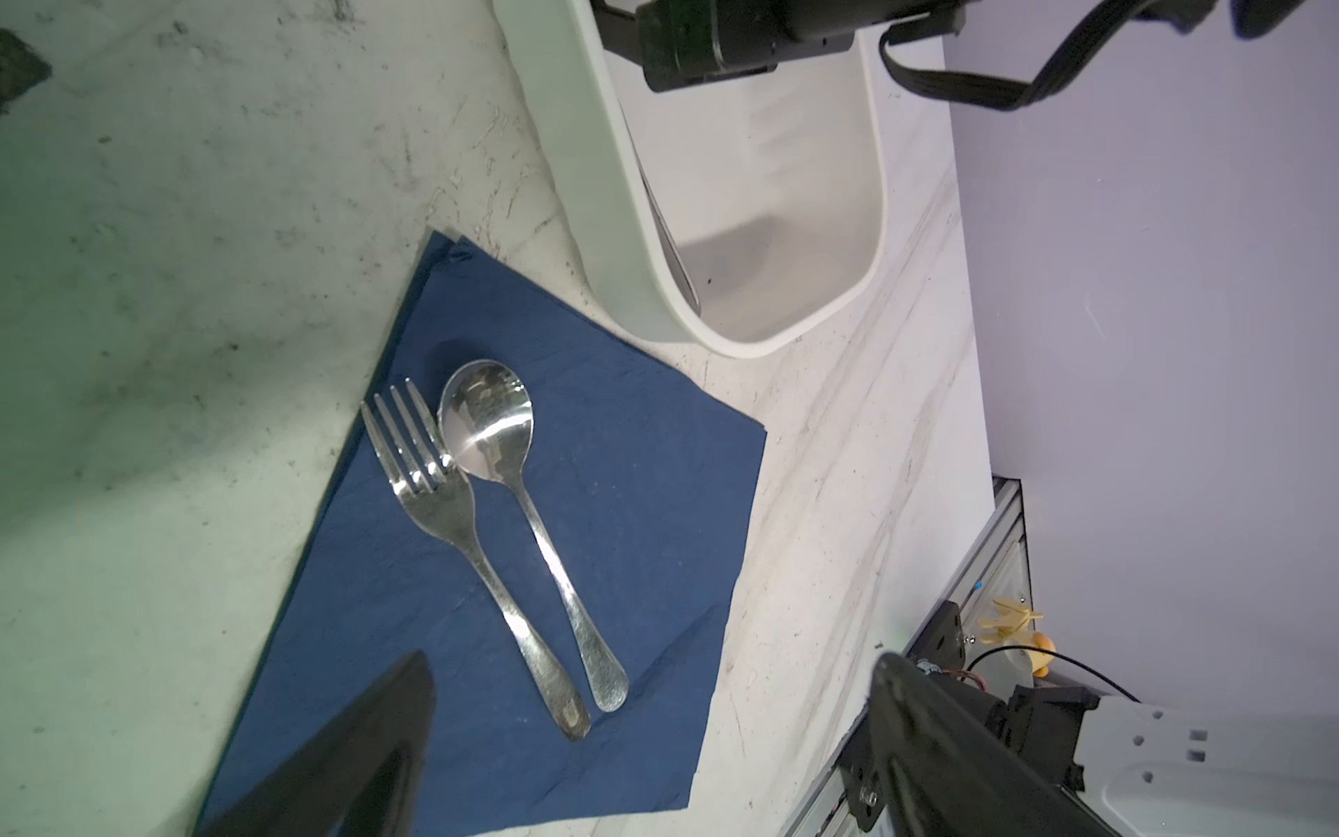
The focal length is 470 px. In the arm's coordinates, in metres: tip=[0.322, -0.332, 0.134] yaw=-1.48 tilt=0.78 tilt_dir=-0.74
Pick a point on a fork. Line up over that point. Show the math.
Fork: pixel (434, 492)
Going straight down, the gripper lands at: (481, 560)
Error right in the image ≈ -0.017 m
Error up in the image ≈ 0.025 m
Image right, in the arm's axes = (cos(yaw), sin(yaw)) = (cos(-1.48), sin(-1.48)) = (0.091, -0.996)
Image up, in the arm's axes = (-sin(yaw), cos(yaw)) = (0.996, 0.091)
Move = error right * image right + error up * image up = -0.017 * (0.091, -0.996) + 0.025 * (0.996, 0.091) = (0.023, 0.019) m
Goal = tip + move = (0.322, -0.332) + (0.023, 0.019) = (0.345, -0.313) m
Distance to move = sqrt(0.023^2 + 0.019^2) = 0.030 m
Lined up before the move (within 0.02 m)? 0.030 >= 0.02, so no
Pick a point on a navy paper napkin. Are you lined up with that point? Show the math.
Navy paper napkin: pixel (644, 463)
Going straight down, the gripper lands at: (481, 560)
Error right in the image ≈ 0.079 m
Error up in the image ≈ 0.031 m
Image right, in the arm's axes = (cos(yaw), sin(yaw)) = (cos(-1.48), sin(-1.48)) = (0.091, -0.996)
Image up, in the arm's axes = (-sin(yaw), cos(yaw)) = (0.996, 0.091)
Move = error right * image right + error up * image up = 0.079 * (0.091, -0.996) + 0.031 * (0.996, 0.091) = (0.038, -0.076) m
Goal = tip + move = (0.322, -0.332) + (0.038, -0.076) = (0.360, -0.408) m
Distance to move = sqrt(0.038^2 + (-0.076)^2) = 0.085 m
Lined up (within 0.02 m)? 0.085 >= 0.02, so no
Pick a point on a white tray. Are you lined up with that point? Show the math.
White tray: pixel (760, 149)
Going straight down, the gripper lands at: (481, 560)
Error right in the image ≈ 0.159 m
Error up in the image ≈ 0.200 m
Image right, in the arm's axes = (cos(yaw), sin(yaw)) = (cos(-1.48), sin(-1.48)) = (0.091, -0.996)
Image up, in the arm's axes = (-sin(yaw), cos(yaw)) = (0.996, 0.091)
Move = error right * image right + error up * image up = 0.159 * (0.091, -0.996) + 0.200 * (0.996, 0.091) = (0.214, -0.140) m
Goal = tip + move = (0.322, -0.332) + (0.214, -0.140) = (0.536, -0.472) m
Distance to move = sqrt(0.214^2 + (-0.140)^2) = 0.256 m
Lined up (within 0.02 m)? 0.256 >= 0.02, so no
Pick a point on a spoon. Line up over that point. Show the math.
Spoon: pixel (485, 413)
Going straight down, the gripper lands at: (481, 560)
Error right in the image ≈ -0.001 m
Error up in the image ≈ 0.052 m
Image right, in the arm's axes = (cos(yaw), sin(yaw)) = (cos(-1.48), sin(-1.48)) = (0.091, -0.996)
Image up, in the arm's axes = (-sin(yaw), cos(yaw)) = (0.996, 0.091)
Move = error right * image right + error up * image up = -0.001 * (0.091, -0.996) + 0.052 * (0.996, 0.091) = (0.052, 0.006) m
Goal = tip + move = (0.322, -0.332) + (0.052, 0.006) = (0.374, -0.326) m
Distance to move = sqrt(0.052^2 + 0.006^2) = 0.052 m
Lined up before the move (within 0.02 m)? 0.052 >= 0.02, so no
